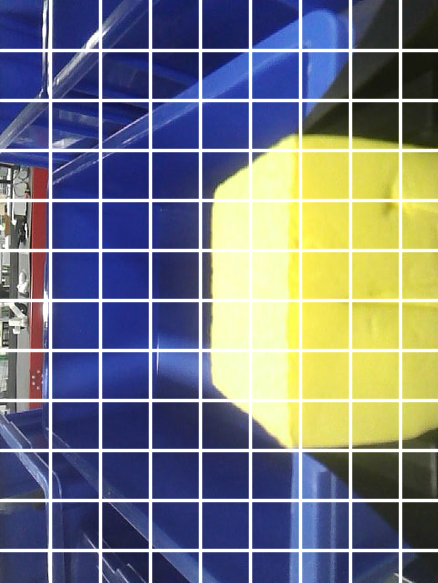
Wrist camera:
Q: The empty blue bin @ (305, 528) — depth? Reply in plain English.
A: Approximately 24.8cm.
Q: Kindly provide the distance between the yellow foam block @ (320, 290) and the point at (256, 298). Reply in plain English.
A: ~1.5cm
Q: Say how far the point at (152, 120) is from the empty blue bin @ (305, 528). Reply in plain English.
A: I get 32.5cm.
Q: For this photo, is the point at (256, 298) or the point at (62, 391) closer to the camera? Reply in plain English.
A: The point at (256, 298) is closest.
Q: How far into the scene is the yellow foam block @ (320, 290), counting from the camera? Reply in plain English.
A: The camera is 7.5cm from the yellow foam block @ (320, 290).
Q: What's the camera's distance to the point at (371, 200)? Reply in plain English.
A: About 7.9cm from the camera.
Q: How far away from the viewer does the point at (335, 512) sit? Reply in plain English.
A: Roughly 25.1cm.
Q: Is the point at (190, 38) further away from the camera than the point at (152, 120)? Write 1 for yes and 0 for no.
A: 1
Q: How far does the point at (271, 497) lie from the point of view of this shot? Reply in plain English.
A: Looks like 41.4cm.
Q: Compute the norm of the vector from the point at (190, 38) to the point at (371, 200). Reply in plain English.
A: Just about 48.7cm.
